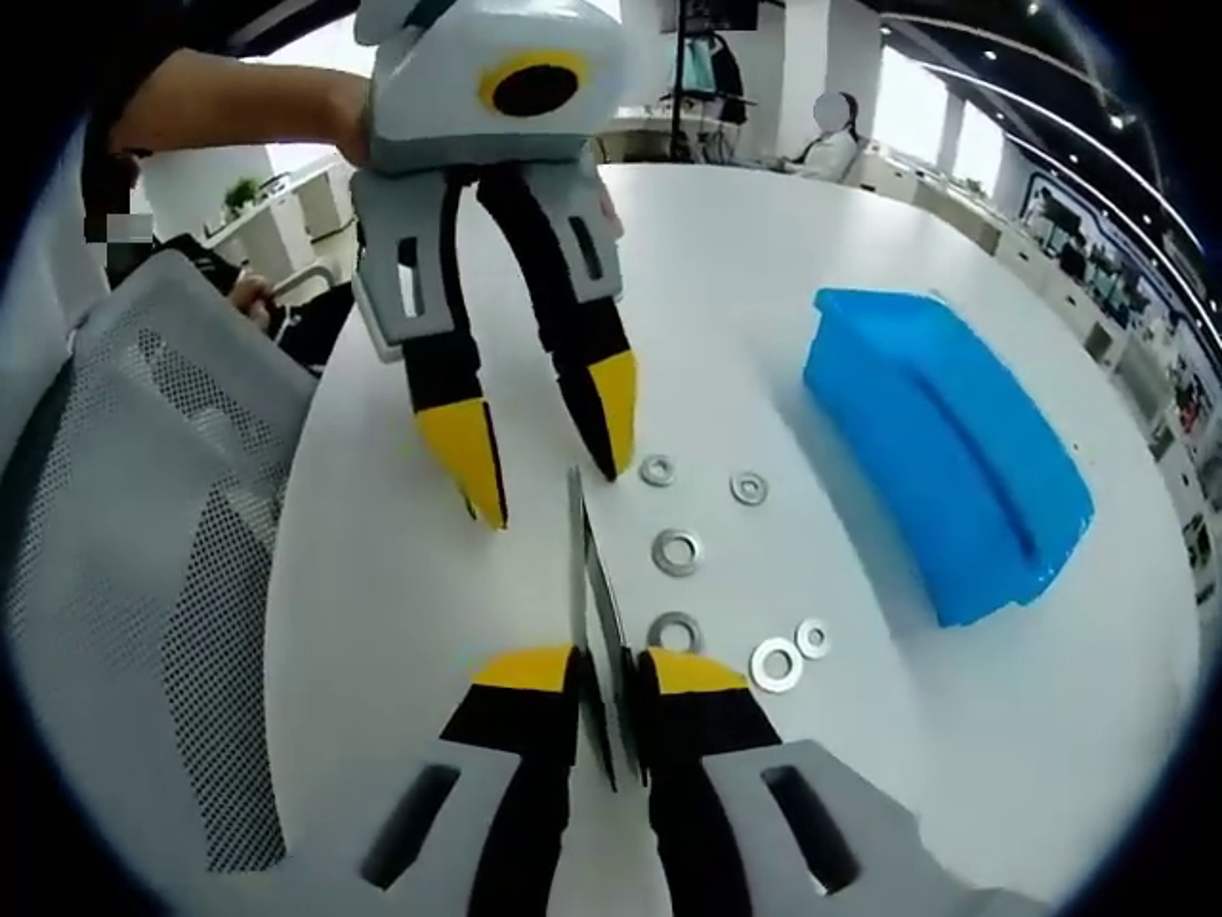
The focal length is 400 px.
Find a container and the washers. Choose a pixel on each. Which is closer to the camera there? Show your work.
Container: at (955, 497), depth ≈ 11.2 cm
Washers: at (678, 551), depth ≈ 14.6 cm
Depths: 11.2 < 14.6
Answer: container
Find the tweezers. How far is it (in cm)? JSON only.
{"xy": [589, 575], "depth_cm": 14.0}
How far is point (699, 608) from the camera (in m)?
0.133
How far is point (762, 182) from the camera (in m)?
0.499
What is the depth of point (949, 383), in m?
0.189
